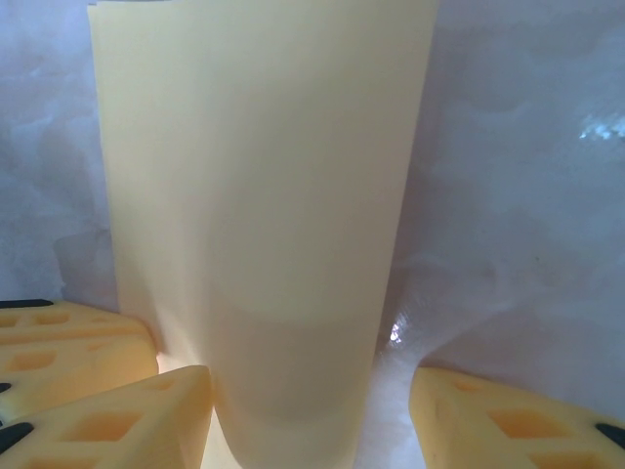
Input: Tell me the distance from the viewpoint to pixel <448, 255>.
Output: 3.0 inches.
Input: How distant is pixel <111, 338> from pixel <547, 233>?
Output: 4.2 inches.
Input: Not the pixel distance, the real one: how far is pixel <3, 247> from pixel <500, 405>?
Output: 6.1 inches.
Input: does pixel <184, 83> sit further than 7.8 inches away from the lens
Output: No.
